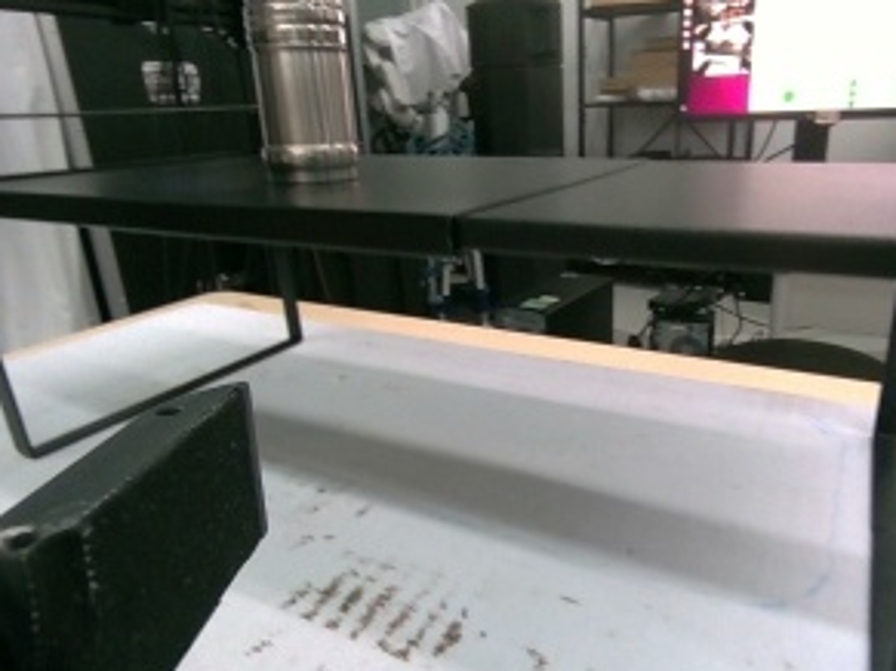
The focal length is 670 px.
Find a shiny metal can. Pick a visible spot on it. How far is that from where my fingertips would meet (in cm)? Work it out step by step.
Where the fingertips would meet: pixel (575, 415), depth ≈ 11.2 cm
Shiny metal can: pixel (300, 41), depth ≈ 27.1 cm
Ahead = object depth - fingertip depth = 27.1 - 11.2 = 15.9 cm
Right of the fingertips ≈ -9.9 cm
Down from the fingertips ≈ -14.1 cm
Straight-line distance = √(ahead² + right² + down²) = √(15.9² + (-9.9)² + (-14.1)²) = 23.4 cm
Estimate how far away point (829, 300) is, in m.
1.635
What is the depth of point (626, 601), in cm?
25.5
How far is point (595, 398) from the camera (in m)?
0.428
